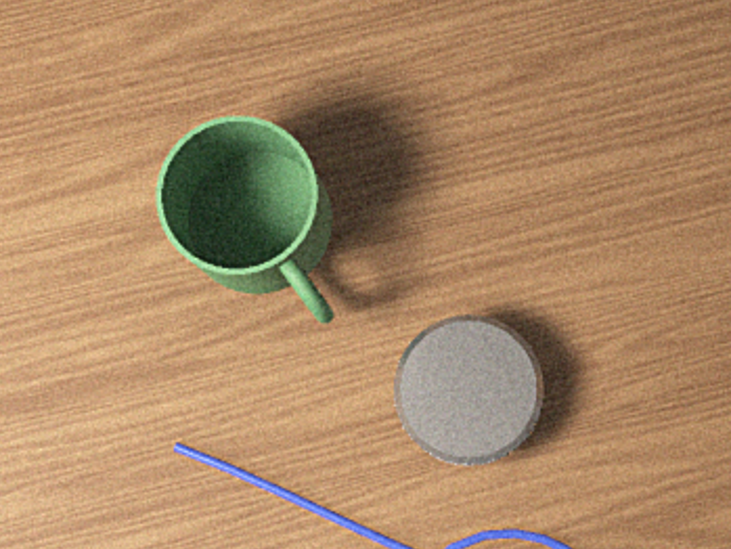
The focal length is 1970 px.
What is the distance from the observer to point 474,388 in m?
1.108

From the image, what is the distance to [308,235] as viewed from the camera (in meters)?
1.079

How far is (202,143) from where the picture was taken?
1.105m

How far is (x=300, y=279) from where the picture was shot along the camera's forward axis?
1.076 meters

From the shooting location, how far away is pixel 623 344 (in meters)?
1.140

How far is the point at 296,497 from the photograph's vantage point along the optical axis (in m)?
1.138

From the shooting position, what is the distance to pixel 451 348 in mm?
1112

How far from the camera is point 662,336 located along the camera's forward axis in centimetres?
113.9

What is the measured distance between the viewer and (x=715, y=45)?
3.801ft
